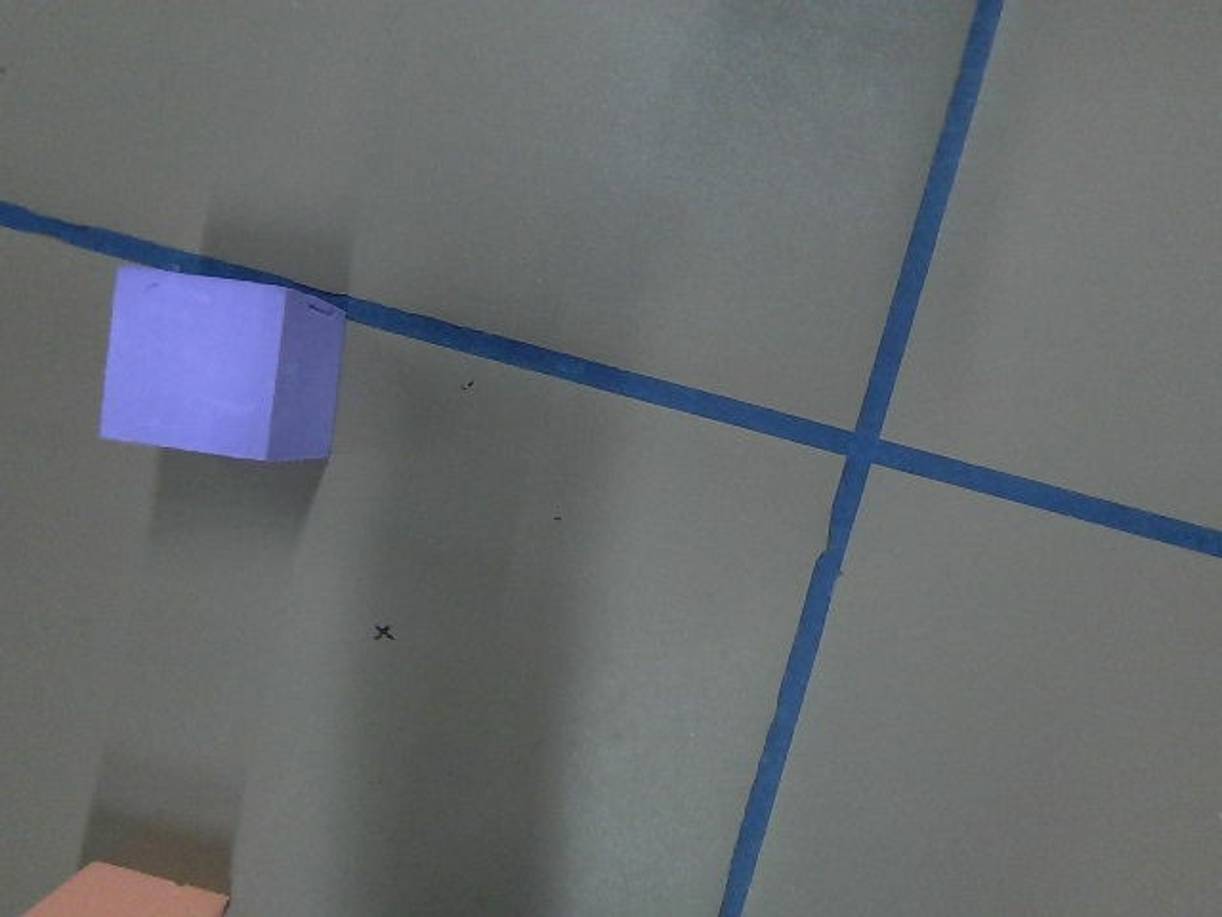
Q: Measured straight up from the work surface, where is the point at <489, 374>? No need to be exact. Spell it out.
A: zero inches
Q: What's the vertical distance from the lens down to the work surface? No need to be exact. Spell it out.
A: fourteen inches
